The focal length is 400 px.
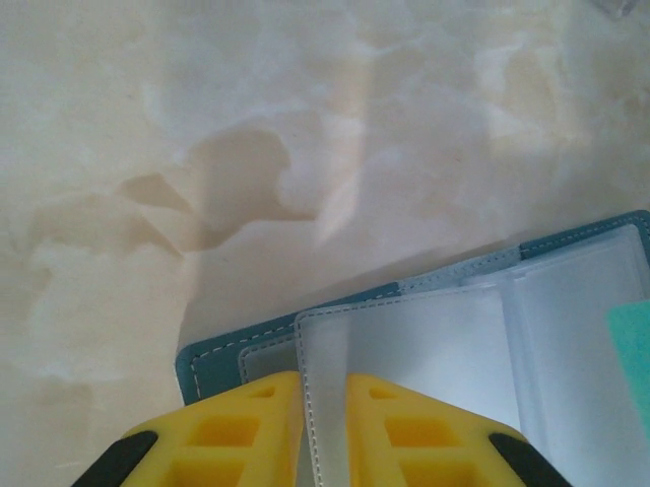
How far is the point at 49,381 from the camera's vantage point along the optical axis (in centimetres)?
8.2

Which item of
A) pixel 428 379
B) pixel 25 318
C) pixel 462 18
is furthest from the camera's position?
pixel 462 18

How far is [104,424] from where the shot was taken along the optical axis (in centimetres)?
8.5

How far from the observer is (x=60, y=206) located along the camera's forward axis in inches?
3.38

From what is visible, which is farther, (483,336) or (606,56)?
(606,56)

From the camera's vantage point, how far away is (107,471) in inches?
2.13

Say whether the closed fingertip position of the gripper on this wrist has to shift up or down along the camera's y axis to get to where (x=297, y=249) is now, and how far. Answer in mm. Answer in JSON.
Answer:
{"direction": "up", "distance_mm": 34}

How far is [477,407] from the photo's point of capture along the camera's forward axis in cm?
10.8

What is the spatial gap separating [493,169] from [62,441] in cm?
13.2

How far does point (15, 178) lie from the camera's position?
84 mm

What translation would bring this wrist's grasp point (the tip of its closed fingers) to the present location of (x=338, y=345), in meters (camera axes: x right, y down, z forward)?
(0.004, -0.010, 0.006)

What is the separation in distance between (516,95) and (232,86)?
3.61 inches

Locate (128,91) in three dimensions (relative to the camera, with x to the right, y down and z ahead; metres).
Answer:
(-0.044, -0.036, 0.092)

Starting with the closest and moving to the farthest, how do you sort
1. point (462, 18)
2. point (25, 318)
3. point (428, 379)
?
point (25, 318), point (428, 379), point (462, 18)

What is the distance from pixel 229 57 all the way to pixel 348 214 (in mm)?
50

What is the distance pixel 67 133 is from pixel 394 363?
94mm

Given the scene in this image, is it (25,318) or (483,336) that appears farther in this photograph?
(483,336)

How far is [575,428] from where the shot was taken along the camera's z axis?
0.382 feet

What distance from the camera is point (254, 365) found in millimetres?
94

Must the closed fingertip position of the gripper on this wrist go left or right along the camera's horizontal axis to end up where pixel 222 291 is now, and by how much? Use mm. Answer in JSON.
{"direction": "left", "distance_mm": 23}

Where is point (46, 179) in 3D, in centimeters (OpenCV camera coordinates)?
(-5.9, -1.5, 8.6)

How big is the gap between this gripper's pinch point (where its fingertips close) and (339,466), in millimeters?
19

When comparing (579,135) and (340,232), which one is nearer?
(340,232)

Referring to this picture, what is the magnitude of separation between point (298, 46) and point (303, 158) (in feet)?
0.10

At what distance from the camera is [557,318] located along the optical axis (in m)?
0.12

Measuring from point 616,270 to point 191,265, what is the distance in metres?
0.13

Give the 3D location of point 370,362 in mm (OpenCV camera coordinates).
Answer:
(13, 29, 101)
